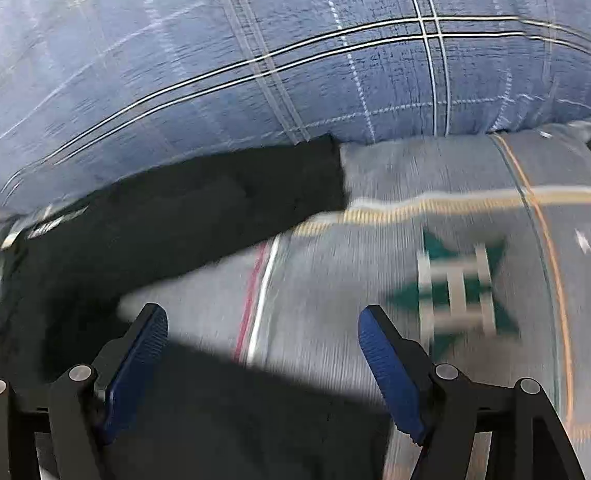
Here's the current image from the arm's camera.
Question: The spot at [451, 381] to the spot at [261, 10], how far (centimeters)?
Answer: 28.5 centimeters

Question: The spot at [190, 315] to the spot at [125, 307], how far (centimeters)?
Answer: 7.1 centimeters

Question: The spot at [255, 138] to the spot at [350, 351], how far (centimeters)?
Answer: 23.2 centimeters

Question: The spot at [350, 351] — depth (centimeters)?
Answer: 20.9 centimeters

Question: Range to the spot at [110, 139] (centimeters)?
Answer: 32.6 centimeters

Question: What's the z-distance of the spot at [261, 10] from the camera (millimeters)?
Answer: 221 millimeters

